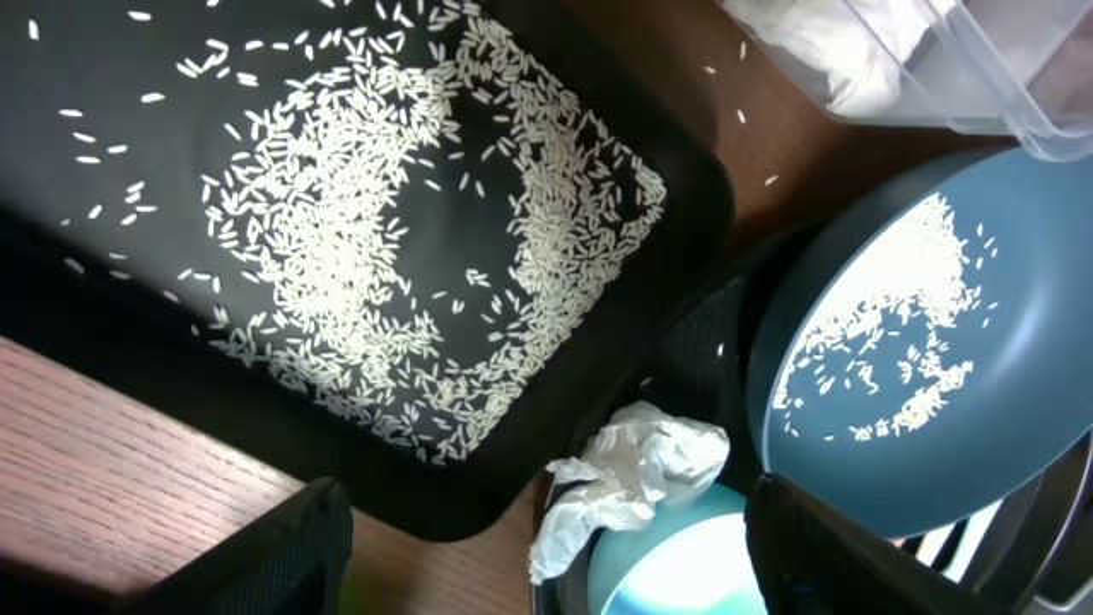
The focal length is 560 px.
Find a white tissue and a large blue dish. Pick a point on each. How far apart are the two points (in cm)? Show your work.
White tissue: at (651, 462), depth ≈ 24.0 cm
Large blue dish: at (912, 480), depth ≈ 30.1 cm
Offset in the image plane ≈ 15.7 cm
Depth offset = 30.1 − 24.0 = 6.1 cm
Straight-line distance = √(offset in the image plane² + depth offset²) = √(15.7² + 6.1²) = 16.8 cm
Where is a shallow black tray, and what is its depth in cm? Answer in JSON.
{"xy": [99, 325], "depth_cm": 19.4}
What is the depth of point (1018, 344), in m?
0.295
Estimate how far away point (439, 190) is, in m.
0.218
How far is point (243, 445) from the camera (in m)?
0.202
